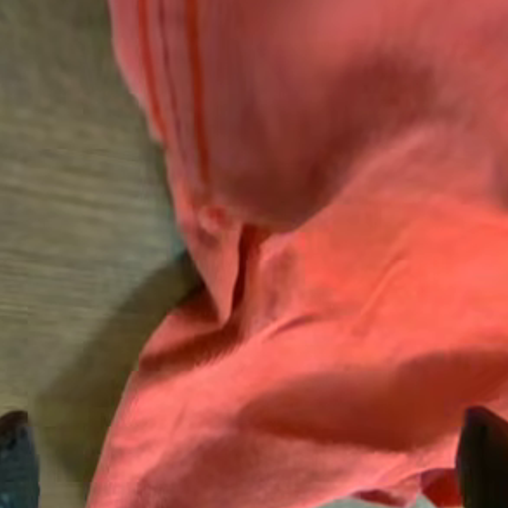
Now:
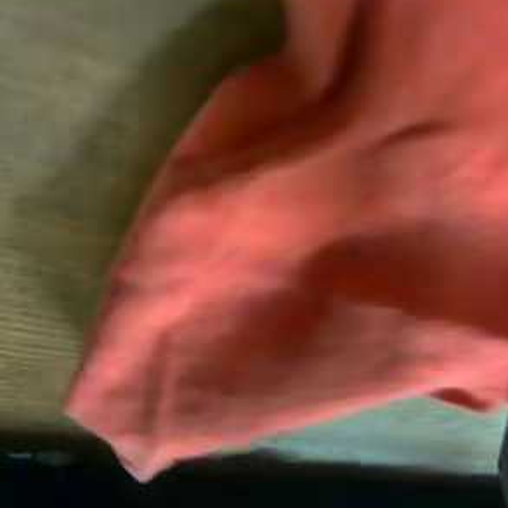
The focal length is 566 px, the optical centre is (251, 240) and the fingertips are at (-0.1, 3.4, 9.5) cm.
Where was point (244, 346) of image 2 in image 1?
[203, 480]
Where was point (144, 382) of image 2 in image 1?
out of view
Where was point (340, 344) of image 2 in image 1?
[271, 470]
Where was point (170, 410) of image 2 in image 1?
out of view
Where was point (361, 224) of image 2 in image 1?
[270, 386]
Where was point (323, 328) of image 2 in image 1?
[258, 460]
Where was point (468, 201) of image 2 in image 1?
[342, 361]
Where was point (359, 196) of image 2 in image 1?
[265, 370]
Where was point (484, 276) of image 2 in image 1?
[365, 408]
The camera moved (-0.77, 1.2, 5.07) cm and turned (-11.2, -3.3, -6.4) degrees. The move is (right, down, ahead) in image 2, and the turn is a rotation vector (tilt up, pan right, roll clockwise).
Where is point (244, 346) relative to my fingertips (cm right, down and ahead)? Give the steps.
Same point in image 1: (203, 480)
Lens distortion: small, but the parallax is too slight for a reliable depth
Depth ≈ 11.1 cm
Right of the camera = (x - centre x) · depth / focal length = (244 - 251) · 11.1 / 566 = -0.1 cm
Down from the camera = (y - centre y) · depth / focal length = (346 - 240) · 11.1 / 566 = 2.1 cm
From the fingertips = (right, down, depth) - fingertips = (-0.1, 2.1, 11.1) - (-0.1, 3.4, 9.5) = (0.0, -1.3, 1.6) cm
Would closing now pinch that exact spot? no
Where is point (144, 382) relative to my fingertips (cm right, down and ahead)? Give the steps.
Same point in image 1: out of view, so can't triangulate
Depth ≈ 11.2 cm
Right of the camera = (x - centre x) · depth / focal length = (144 - 251) · 11.2 / 566 = -2.1 cm
Down from the camera = (y - centre y) · depth / focal length = (382 - 240) · 11.2 / 566 = 2.8 cm
From the fingertips = (right, down, depth) - fingertips = (-2.1, 2.8, 11.2) - (-0.1, 3.4, 9.5) = (-2.0, -0.6, 1.7) cm
Would closing now pinch that exact spot? no
